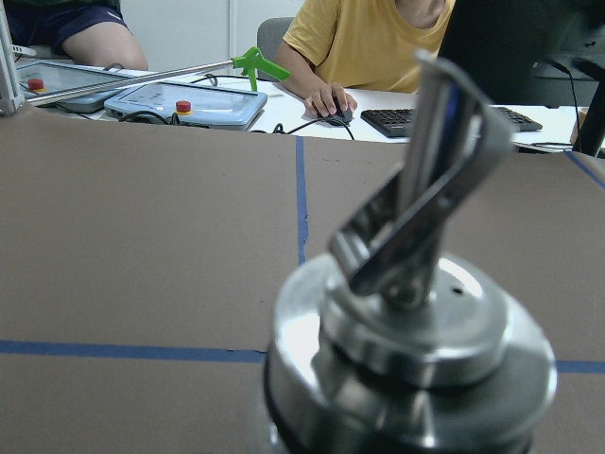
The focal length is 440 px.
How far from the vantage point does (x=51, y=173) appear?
45.8 centimetres

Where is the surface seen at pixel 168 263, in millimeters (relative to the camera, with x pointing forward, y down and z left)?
(353, 31, 109)

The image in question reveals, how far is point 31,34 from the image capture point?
4.612 feet

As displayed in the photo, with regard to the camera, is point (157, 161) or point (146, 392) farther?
point (157, 161)

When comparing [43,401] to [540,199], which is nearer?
[43,401]

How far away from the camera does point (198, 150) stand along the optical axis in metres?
0.544

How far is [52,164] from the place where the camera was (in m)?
0.477

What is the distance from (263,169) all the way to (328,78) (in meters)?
0.791

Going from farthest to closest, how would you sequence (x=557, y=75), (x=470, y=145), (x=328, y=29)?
(x=328, y=29) > (x=557, y=75) > (x=470, y=145)

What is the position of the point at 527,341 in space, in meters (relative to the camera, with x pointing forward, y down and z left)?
(0.078, 0.021, -0.040)

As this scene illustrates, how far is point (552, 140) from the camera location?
101.6 centimetres

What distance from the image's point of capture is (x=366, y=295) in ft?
0.234

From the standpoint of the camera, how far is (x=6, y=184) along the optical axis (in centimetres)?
43.1

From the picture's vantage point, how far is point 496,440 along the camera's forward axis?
64 millimetres

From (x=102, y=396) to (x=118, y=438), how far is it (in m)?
0.030

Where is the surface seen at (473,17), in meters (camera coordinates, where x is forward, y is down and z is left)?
(0.645, -0.308, -0.251)

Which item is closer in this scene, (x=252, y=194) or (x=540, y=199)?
(x=252, y=194)

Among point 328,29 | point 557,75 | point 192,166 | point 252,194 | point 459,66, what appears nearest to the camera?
point 252,194

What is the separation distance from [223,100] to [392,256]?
3.130ft

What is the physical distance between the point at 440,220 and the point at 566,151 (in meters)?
0.714

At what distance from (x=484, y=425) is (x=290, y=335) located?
0.033 meters

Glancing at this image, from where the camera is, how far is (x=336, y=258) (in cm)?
7.5

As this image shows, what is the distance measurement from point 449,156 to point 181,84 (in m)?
1.061
